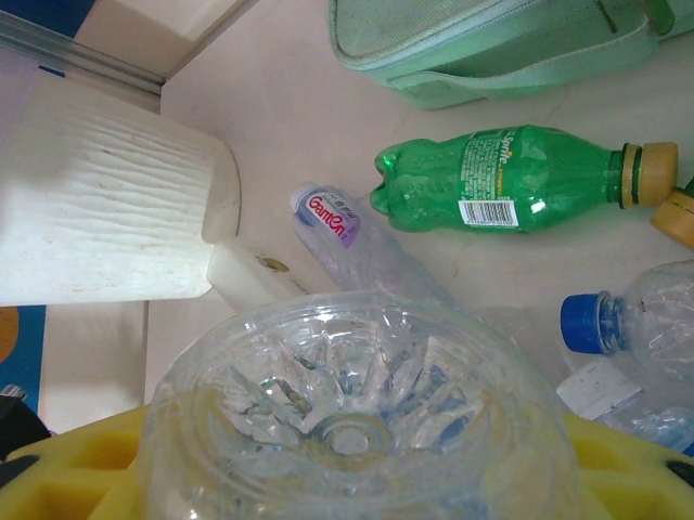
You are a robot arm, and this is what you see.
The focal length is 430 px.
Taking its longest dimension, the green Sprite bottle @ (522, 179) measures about 14.9 centimeters.
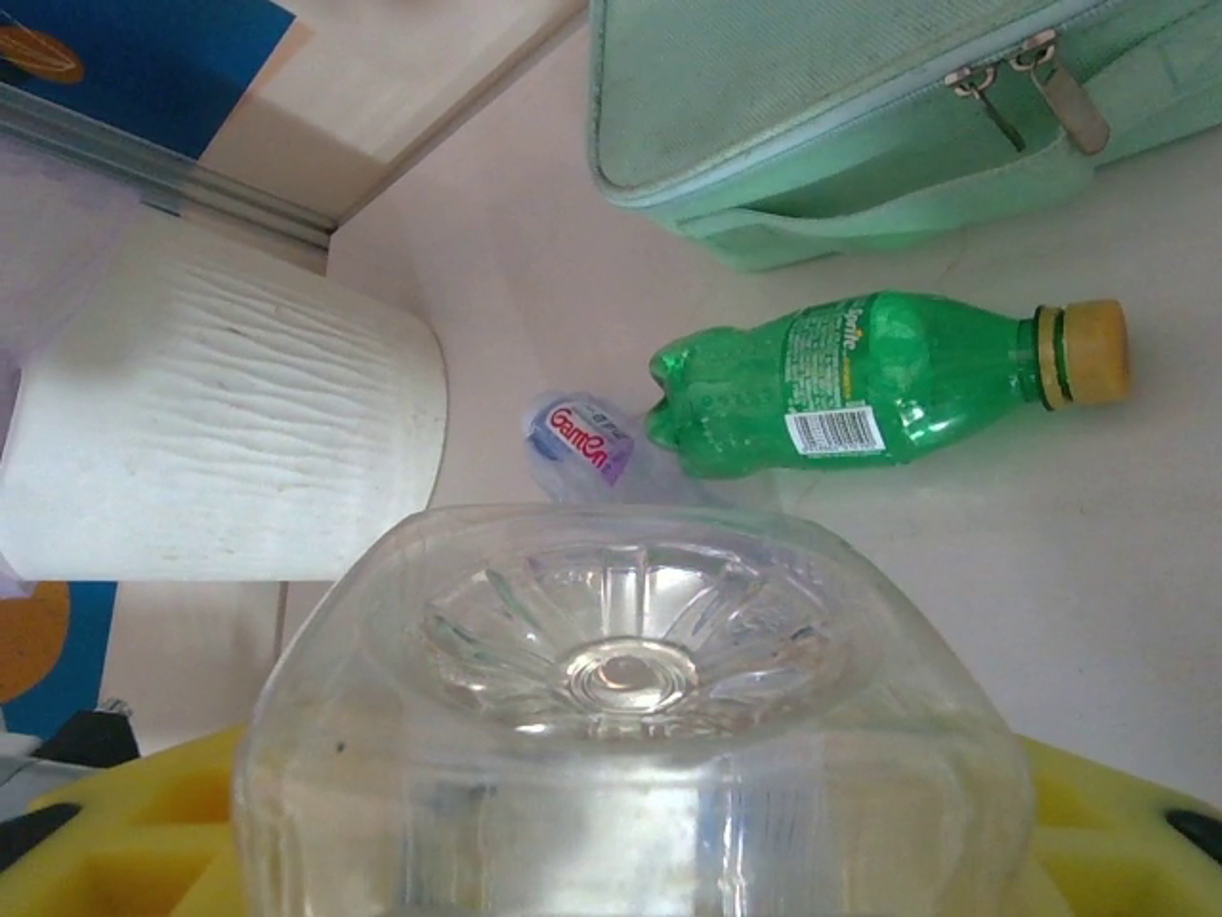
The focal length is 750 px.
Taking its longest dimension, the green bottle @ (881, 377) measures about 15.0 centimeters.
